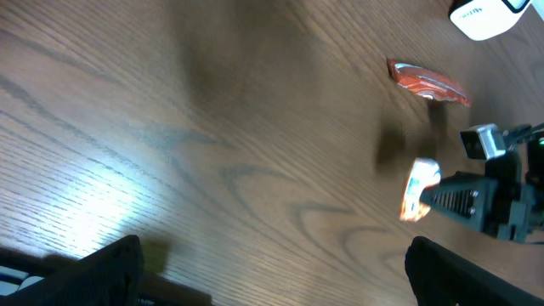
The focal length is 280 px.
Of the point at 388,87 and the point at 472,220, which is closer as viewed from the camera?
the point at 472,220

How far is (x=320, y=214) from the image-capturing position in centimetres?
41.1

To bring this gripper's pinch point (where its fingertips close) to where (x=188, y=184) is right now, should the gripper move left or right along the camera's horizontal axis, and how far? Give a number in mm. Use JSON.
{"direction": "left", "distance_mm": 103}

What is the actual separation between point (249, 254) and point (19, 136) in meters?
0.289

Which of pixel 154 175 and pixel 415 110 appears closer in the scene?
pixel 154 175

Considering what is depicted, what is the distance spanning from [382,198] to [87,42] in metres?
0.449

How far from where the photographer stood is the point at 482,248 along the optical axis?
0.571 meters

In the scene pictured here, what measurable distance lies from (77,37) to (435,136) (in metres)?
0.532

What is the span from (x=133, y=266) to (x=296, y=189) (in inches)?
12.23

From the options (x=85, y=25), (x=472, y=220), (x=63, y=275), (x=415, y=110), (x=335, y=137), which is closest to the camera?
(x=63, y=275)

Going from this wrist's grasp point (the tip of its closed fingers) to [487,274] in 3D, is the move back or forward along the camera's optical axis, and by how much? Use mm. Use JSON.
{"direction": "back", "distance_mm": 29}

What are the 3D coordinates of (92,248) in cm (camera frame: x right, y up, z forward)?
(-20.3, -10.6, 30.6)

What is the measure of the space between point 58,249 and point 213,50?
0.279m

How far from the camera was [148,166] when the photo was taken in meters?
0.317

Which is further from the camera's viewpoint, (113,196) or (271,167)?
(271,167)

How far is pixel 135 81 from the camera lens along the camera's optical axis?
302 mm

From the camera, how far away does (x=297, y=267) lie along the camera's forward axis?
407mm

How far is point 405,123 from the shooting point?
17.76 inches

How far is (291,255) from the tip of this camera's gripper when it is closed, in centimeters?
32.7

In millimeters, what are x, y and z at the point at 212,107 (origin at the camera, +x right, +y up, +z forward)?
(-75, 56, 336)

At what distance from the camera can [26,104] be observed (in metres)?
0.270

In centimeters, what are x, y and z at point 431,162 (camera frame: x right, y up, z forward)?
(19.7, -1.1, 34.3)

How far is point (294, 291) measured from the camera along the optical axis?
0.411 meters

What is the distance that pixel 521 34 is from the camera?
534mm

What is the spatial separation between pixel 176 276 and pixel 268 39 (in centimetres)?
32.1

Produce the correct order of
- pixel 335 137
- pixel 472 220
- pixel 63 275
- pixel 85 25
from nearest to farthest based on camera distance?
pixel 63 275, pixel 85 25, pixel 472 220, pixel 335 137

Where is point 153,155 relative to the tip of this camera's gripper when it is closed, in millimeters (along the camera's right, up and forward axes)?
(-138, 32, 222)
